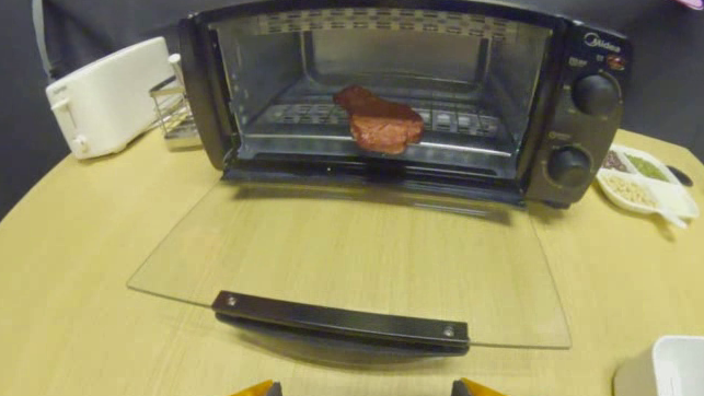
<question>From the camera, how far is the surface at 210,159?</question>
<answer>The camera is 32.7 cm from the surface at 210,159.</answer>
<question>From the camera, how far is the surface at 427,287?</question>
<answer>The camera is 22.7 cm from the surface at 427,287.</answer>
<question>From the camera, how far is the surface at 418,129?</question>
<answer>The camera is 29.0 cm from the surface at 418,129.</answer>
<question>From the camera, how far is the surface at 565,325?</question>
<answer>The camera is 18.8 cm from the surface at 565,325.</answer>
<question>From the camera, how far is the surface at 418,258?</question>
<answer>The camera is 25.1 cm from the surface at 418,258.</answer>
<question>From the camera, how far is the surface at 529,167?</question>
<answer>The camera is 26.6 cm from the surface at 529,167.</answer>
